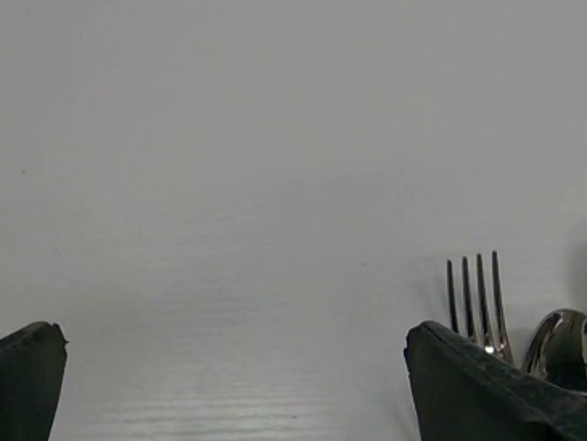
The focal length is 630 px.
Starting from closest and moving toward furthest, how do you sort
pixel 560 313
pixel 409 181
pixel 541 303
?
1. pixel 560 313
2. pixel 541 303
3. pixel 409 181

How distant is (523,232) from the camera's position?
11.42 inches

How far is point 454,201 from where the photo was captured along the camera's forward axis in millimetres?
295

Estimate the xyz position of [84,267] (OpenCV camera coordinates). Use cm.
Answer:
(-9.5, 2.2, 28.0)

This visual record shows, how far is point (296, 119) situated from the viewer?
1.020 feet

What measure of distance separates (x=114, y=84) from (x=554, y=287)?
0.753 ft

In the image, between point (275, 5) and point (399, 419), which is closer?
point (399, 419)

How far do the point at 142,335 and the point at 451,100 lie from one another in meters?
0.185

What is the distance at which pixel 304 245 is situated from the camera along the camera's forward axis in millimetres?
286

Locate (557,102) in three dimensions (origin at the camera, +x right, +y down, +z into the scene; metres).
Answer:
(0.128, -0.057, 0.316)

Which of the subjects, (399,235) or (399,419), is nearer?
(399,419)

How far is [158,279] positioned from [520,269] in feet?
0.528

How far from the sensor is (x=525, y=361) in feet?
0.849

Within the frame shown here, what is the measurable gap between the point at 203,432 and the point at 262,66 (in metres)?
0.179

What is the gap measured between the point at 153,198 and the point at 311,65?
10.4cm

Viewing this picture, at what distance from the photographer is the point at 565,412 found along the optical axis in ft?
0.292

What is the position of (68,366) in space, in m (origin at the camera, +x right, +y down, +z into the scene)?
(-0.097, 0.063, 0.262)

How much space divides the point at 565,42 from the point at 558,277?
126 millimetres

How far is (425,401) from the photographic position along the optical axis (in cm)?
13.8

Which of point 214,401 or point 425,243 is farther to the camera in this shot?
point 425,243

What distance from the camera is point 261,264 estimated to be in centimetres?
28.2

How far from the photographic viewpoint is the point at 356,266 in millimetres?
283

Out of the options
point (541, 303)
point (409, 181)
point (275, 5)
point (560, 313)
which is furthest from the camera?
point (275, 5)
